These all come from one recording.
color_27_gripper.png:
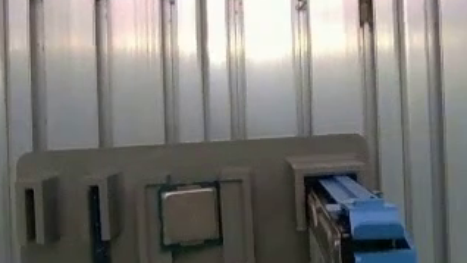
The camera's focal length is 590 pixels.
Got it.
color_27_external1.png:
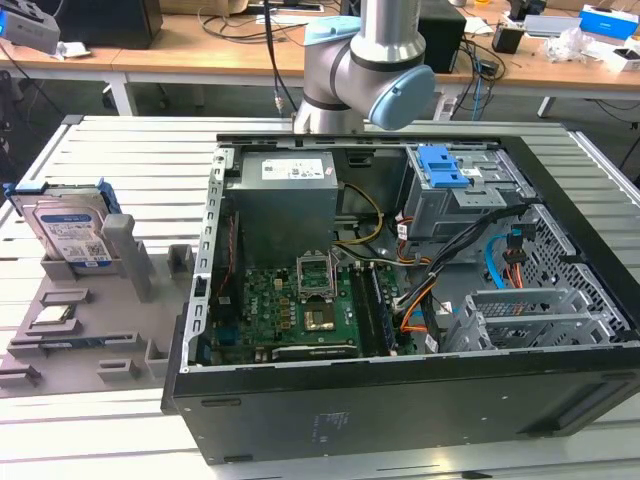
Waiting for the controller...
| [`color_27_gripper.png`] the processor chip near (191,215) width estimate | 3.2 centimetres. |
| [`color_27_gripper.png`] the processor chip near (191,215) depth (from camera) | 33.1 centimetres. |
